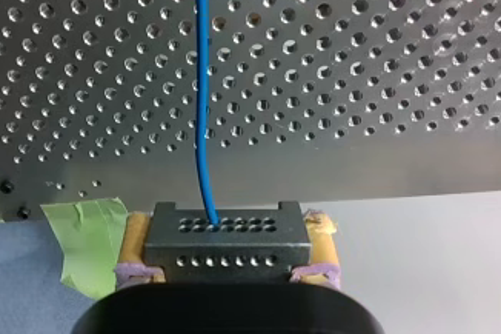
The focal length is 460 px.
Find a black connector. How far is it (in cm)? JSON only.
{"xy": [226, 237], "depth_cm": 10.5}
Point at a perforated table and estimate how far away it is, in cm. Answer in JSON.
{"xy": [395, 80], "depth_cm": 29.0}
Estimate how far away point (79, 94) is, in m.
0.31
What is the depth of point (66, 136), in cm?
33.5
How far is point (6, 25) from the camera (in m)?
0.28
